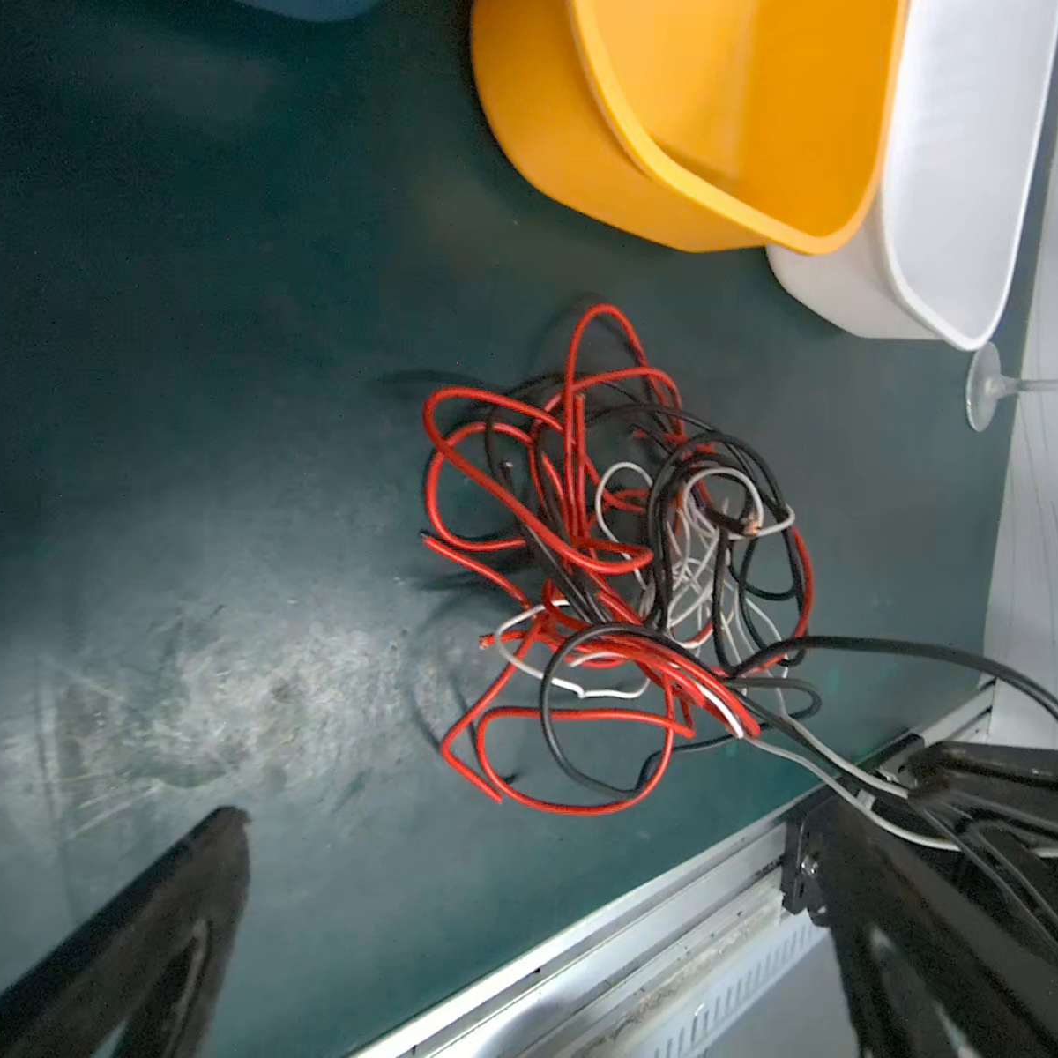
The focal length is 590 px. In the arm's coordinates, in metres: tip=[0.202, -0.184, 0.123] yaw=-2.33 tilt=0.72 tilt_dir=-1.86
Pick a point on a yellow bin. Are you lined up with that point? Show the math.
Yellow bin: pixel (696, 119)
Spot straight below the gripper: (308, 637)
Gap right in the picture ≈ 0.172 m
Gap up in the picture ≈ 0.179 m
Picture right, in the arm's axes = (cos(yaw), sin(yaw)) = (cos(-2.33), sin(-2.33)) = (-0.688, -0.725)
Picture up, in the arm's axes = (-sin(yaw), cos(yaw)) = (0.725, -0.688)
Move = gap right × picture right + gap up × picture up = 0.172 × (-0.688, -0.725) + 0.179 × (0.725, -0.688) = (0.011, -0.248) m
Goal = tip + move = (0.202, -0.184) + (0.011, -0.248) = (0.213, -0.432) m
Distance to move = √(0.011² + (-0.248)²) = 0.248 m
Lined up (within 0.02 m)? 0.248 ≥ 0.02, so no
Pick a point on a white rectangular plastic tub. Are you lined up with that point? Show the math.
White rectangular plastic tub: pixel (956, 284)
Spot straight below the gripper: (308, 637)
Gap right in the picture ≈ 0.363 m
Gap up in the picture ≈ 0.131 m
Picture right, in the arm's axes = (cos(yaw), sin(yaw)) = (cos(-2.33), sin(-2.33)) = (-0.688, -0.725)
Picture up, in the arm's axes = (-sin(yaw), cos(yaw)) = (0.725, -0.688)
Move = gap right × picture right + gap up × picture up = 0.363 × (-0.688, -0.725) + 0.131 × (0.725, -0.688) = (-0.155, -0.353) m
Goal = tip + move = (0.202, -0.184) + (-0.155, -0.353) = (0.047, -0.537) m
Distance to move = √((-0.155)² + (-0.353)²) = 0.386 m
Lined up (within 0.02 m)? 0.386 ≥ 0.02, so no
